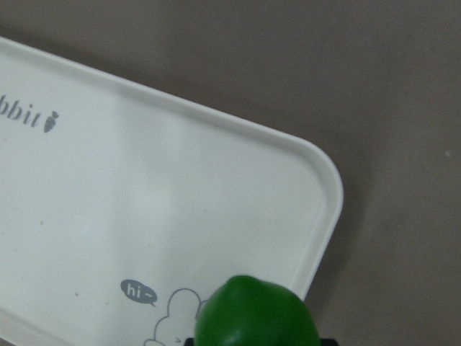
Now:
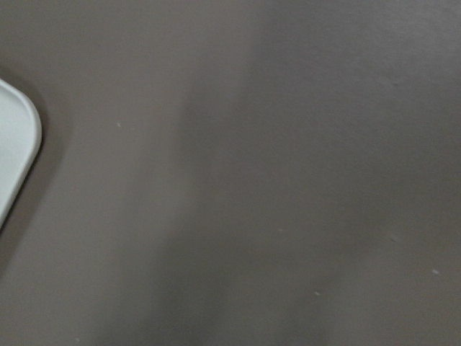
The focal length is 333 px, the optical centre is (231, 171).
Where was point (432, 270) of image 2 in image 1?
out of view
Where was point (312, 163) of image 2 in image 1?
out of view
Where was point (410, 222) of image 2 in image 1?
out of view
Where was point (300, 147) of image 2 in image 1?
out of view
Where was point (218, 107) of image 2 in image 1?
out of view
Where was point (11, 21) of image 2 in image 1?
[246, 44]
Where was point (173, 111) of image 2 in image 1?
out of view
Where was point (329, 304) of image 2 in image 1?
out of view
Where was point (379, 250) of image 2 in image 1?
out of view
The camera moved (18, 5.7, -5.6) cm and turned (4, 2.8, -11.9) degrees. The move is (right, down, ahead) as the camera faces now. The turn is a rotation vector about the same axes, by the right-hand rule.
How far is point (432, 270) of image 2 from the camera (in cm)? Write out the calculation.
Same point in image 1: out of view, so can't triangulate
Depth ≈ 20.8 cm
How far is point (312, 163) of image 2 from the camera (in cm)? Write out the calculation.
Same point in image 1: out of view, so can't triangulate
Depth ≈ 21.7 cm
